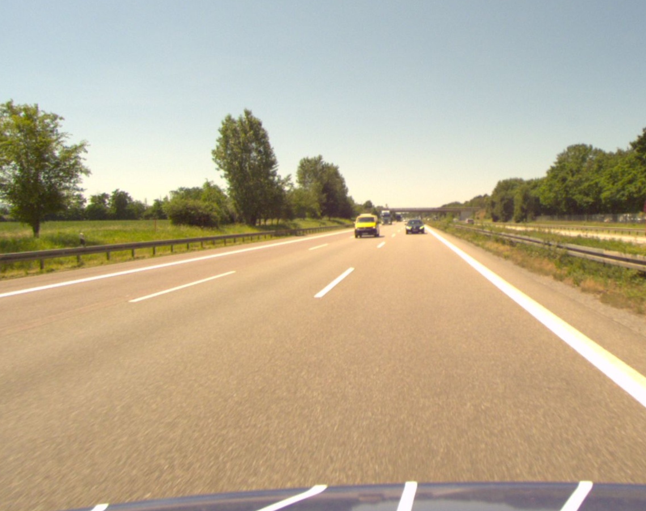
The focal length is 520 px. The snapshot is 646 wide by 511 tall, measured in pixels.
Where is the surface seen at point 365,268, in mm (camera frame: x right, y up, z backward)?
(1564, -422, -17012)

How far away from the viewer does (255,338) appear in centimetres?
777

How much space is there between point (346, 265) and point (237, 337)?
10.8 meters

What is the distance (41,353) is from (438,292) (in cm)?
707

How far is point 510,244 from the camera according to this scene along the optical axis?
75.1 ft

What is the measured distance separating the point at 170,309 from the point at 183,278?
19.2 ft

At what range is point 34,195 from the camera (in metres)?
28.5

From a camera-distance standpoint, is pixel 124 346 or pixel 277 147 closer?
pixel 124 346

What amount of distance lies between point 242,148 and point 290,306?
161 feet

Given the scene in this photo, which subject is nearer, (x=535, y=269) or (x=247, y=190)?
(x=535, y=269)

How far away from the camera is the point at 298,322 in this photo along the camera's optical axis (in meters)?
8.74

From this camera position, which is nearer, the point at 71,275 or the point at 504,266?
the point at 504,266

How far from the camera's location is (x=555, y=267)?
13.1m

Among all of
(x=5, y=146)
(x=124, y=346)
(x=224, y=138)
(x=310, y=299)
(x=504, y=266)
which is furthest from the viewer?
(x=224, y=138)

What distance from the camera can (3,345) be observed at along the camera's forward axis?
27.5 ft

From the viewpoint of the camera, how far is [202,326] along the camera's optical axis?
8.99m

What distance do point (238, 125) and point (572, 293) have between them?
171ft

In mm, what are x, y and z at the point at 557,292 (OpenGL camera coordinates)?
(5061, -809, -10346)

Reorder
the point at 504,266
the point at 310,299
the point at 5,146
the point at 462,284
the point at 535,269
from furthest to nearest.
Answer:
the point at 5,146, the point at 504,266, the point at 535,269, the point at 462,284, the point at 310,299

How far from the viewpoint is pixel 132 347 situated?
7.74 meters

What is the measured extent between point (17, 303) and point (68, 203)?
1996cm

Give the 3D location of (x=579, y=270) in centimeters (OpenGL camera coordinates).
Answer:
(606, -37, -1126)

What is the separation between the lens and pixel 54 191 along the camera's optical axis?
29736 millimetres
